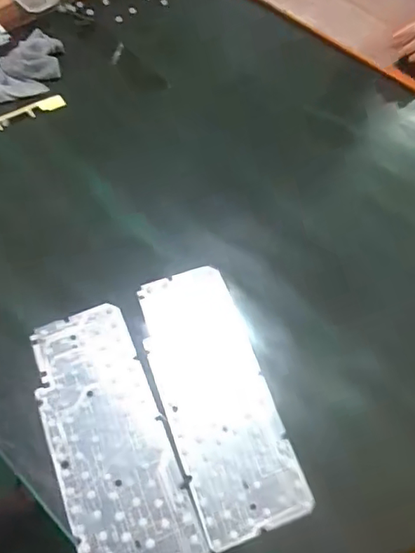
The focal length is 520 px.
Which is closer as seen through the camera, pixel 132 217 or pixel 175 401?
pixel 175 401

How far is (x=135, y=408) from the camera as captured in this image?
1.832 feet

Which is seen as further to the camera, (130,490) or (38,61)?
(38,61)

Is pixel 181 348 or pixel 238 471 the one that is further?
pixel 181 348

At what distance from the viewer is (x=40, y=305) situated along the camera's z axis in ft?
2.064

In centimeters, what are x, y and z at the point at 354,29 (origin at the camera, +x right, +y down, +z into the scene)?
(32.0, -54.0, 108.7)

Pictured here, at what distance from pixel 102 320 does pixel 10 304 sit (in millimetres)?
112

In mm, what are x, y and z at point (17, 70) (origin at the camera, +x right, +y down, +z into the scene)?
(-287, -314, 773)

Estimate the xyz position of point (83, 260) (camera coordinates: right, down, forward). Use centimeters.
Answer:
(-17.0, -2.3, 71.6)

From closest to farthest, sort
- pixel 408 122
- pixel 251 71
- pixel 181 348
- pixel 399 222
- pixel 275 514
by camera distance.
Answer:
pixel 275 514 → pixel 181 348 → pixel 399 222 → pixel 408 122 → pixel 251 71

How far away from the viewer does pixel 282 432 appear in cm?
55.6

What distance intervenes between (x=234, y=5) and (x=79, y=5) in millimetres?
298

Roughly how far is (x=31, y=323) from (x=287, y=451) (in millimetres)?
320

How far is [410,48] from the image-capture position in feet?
2.649

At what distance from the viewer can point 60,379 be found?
57.4 centimetres

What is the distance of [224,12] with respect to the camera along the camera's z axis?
971mm

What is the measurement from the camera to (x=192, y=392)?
0.574m

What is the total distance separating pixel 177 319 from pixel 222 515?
8.27 inches

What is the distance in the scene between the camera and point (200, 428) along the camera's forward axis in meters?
0.556

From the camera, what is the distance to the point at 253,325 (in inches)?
25.60

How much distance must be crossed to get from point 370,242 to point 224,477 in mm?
396

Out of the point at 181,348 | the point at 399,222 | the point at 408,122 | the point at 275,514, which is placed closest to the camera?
the point at 275,514

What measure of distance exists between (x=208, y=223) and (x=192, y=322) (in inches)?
6.32
